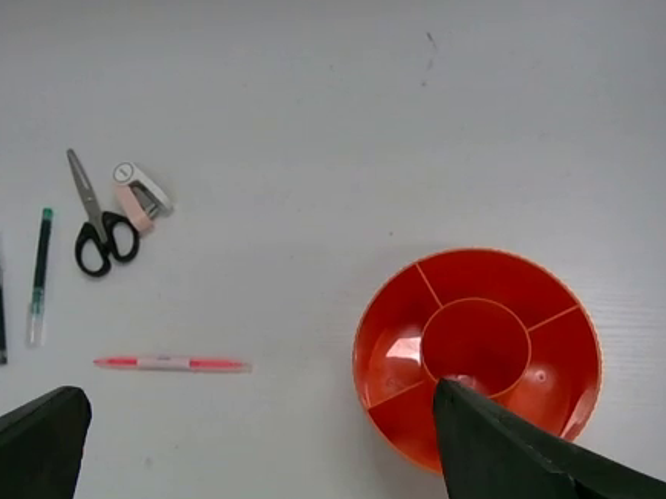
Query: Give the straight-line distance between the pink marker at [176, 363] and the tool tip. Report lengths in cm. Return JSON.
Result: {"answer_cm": 37.9}
